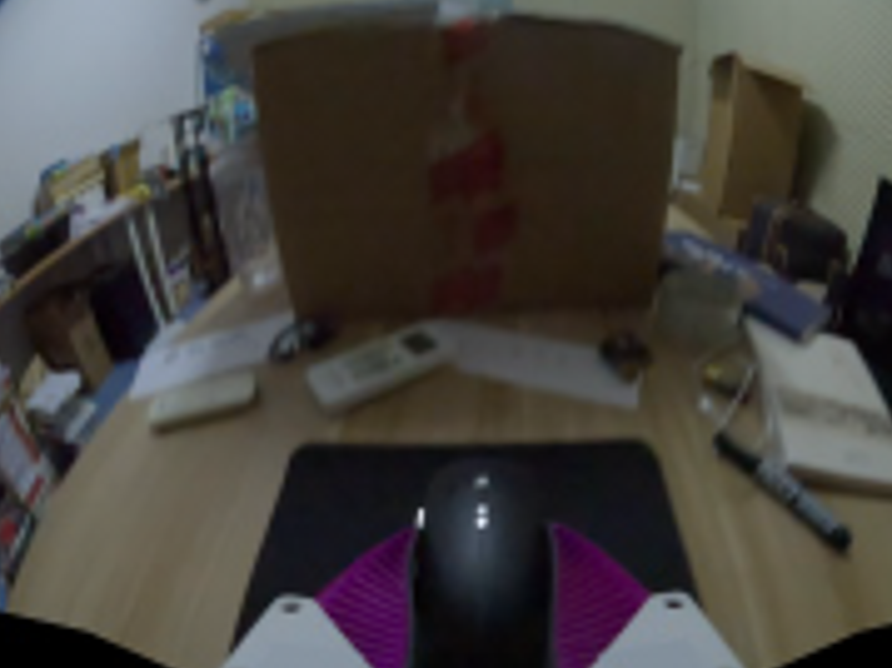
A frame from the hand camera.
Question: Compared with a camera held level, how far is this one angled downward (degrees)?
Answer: About 32 degrees

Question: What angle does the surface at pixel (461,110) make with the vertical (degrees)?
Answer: About 0 degrees

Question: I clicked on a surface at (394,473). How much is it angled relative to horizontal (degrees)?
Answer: About 0 degrees

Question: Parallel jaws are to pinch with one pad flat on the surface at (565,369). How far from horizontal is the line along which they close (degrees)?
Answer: About 88 degrees

